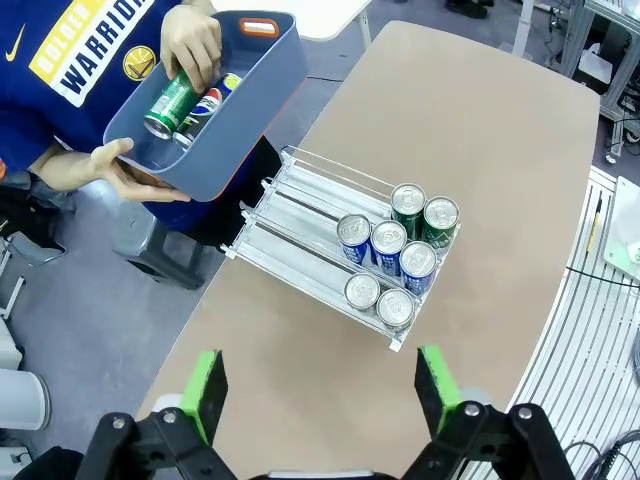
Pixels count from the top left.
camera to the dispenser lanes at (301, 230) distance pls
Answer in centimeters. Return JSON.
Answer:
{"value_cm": 68.5}
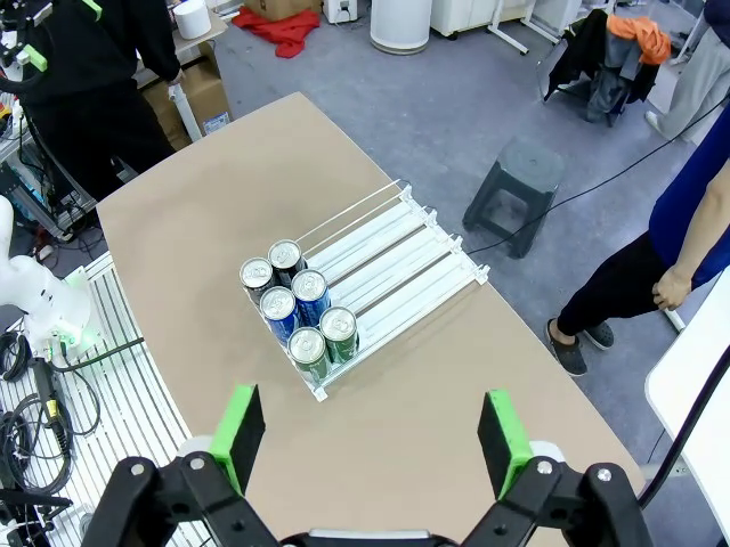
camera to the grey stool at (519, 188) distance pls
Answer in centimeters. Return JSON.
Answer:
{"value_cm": 148.8}
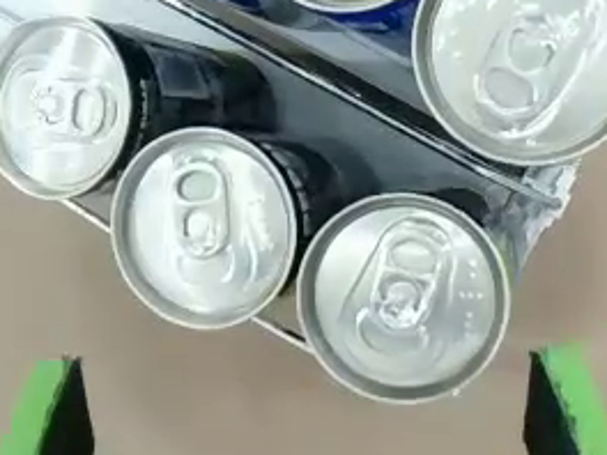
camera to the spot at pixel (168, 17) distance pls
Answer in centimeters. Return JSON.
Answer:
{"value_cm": 33.6}
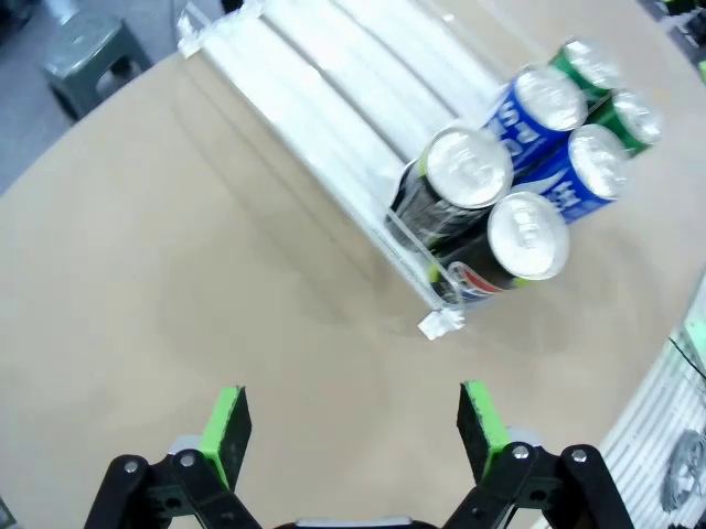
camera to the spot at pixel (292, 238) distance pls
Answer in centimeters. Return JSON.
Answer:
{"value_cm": 32.1}
